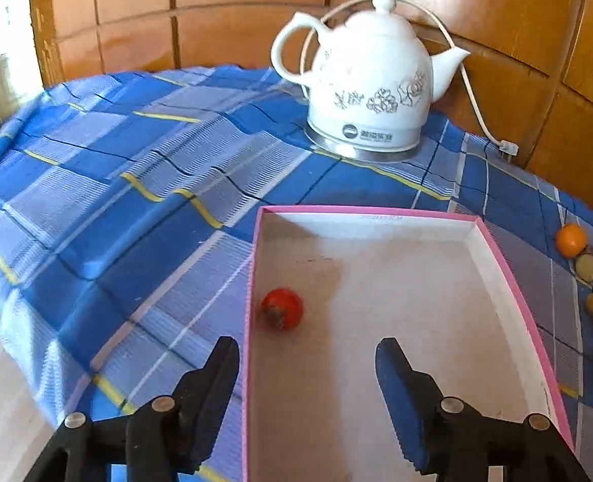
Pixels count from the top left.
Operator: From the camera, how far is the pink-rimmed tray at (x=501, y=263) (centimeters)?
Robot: 20.5 centimeters
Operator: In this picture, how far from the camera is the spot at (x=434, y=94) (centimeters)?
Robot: 32.0 centimeters
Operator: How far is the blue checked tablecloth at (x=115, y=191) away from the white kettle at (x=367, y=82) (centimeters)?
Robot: 27.7 centimeters
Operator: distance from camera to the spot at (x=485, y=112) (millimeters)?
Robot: 410 millimeters
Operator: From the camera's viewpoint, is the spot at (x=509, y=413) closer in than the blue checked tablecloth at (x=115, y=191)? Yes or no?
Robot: yes
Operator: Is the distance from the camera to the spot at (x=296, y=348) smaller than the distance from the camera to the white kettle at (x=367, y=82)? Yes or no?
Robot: yes
